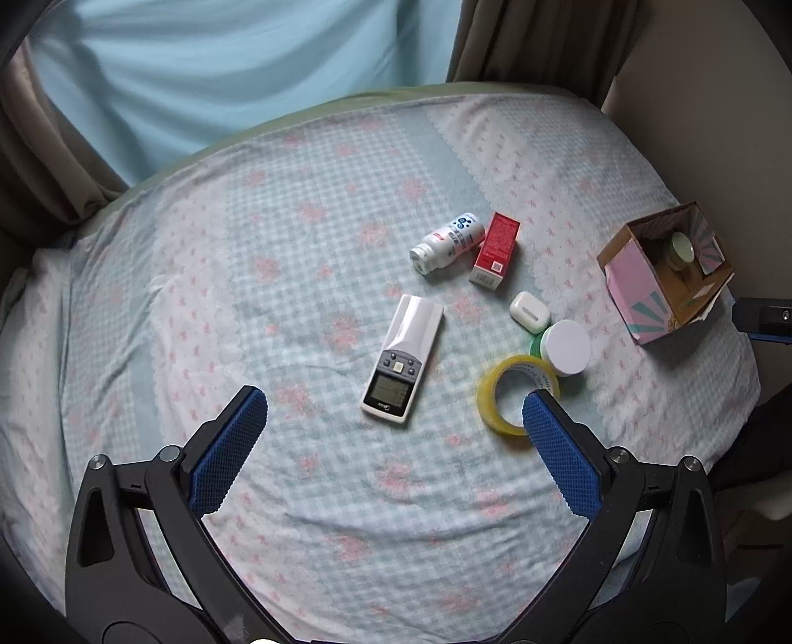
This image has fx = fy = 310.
Query: In top-left-origin pixel coordinates, is the y of the yellow tape roll minus the y of the white bottle @ column 441, row 246 negative or positive?
A) positive
B) negative
Result: A
Query: Suppose two grippers wait at opposite side edges of the image. Which one, left or right, has the shorter reach to the yellow tape roll?
A) left
B) right
Result: B
Query: Which side edge of the frame is the yellow tape roll closest to: right or left?
A) right
B) left
Result: A
